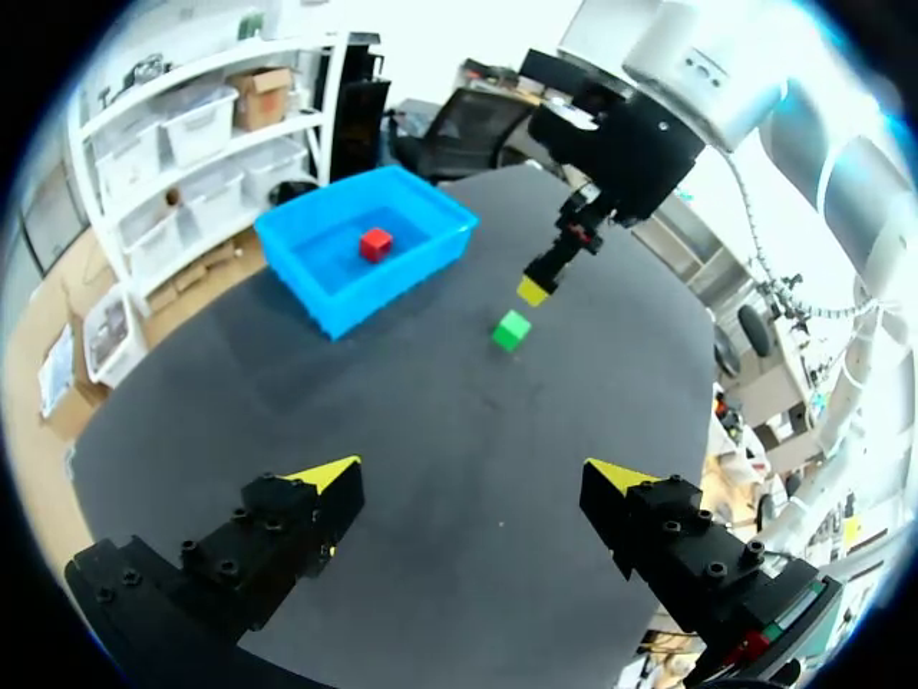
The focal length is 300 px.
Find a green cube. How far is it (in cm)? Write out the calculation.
Position in the image: (514, 326)
Endpoints: (499, 345), (522, 316)
Size in pixels = √((522 - 499)² + (345 - 316)²) = 37 px
True size ≈ 4.4 cm
Distance from the camera = focal length · true size / size in pixels = 300 · 4.4 / 37 = 35.7 cm
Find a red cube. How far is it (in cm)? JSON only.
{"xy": [377, 240], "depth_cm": 34.3}
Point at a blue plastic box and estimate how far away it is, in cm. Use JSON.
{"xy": [310, 236], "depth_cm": 34.0}
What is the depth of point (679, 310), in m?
0.588
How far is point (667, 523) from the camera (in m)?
0.062
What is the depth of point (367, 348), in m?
0.301
